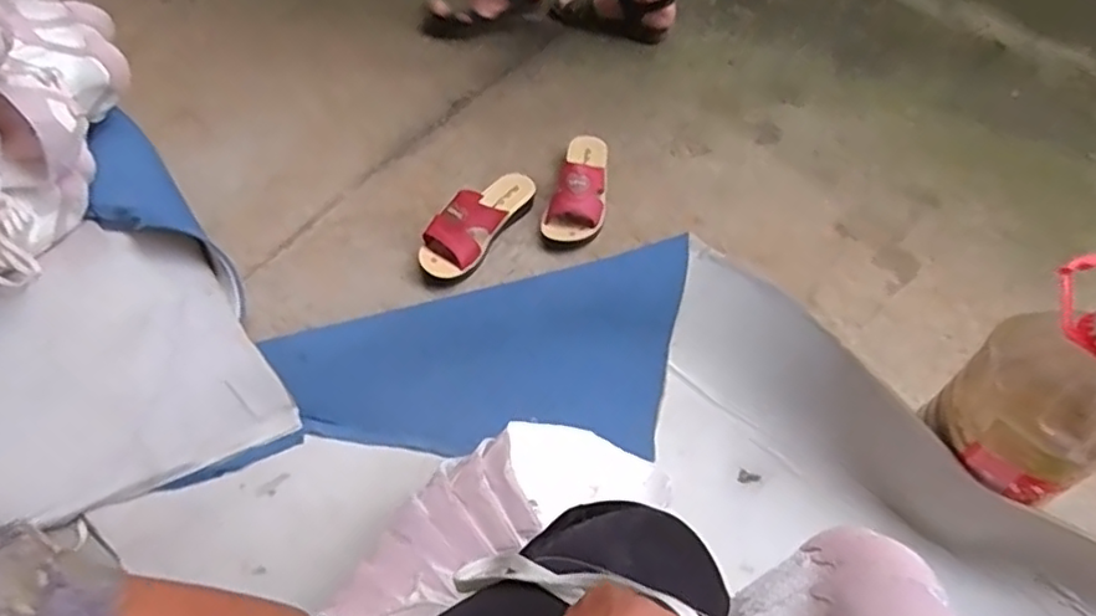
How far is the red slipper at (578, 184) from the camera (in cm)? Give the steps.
Opposite edges: (601, 138), (562, 246)
Actual size across the view ≈ 17.4 cm
Size in pixels = sqrt((601 - 562)^2 + (246 - 138)^2) = 115 px
Focal length ≈ 720 px
Depth = focal length * actual size / size in pixels = 720 * 17.4 / 115 = 108.9 cm
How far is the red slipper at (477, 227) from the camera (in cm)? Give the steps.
Opposite edges: (520, 173), (428, 275)
Actual size across the view ≈ 20.2 cm
Size in pixels = sqrt((520 - 428)^2 + (275 - 173)^2) = 137 px
Depth = focal length * actual size / size in pixels = 720 * 20.2 / 137 = 106.2 cm
